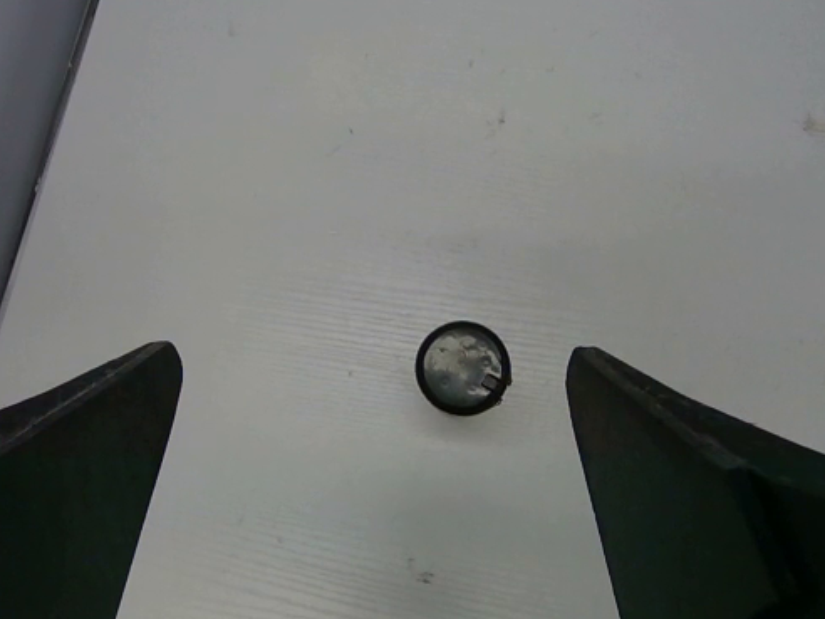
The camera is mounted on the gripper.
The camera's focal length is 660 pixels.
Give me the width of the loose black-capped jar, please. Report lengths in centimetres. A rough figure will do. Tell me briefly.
Something like 4 cm.
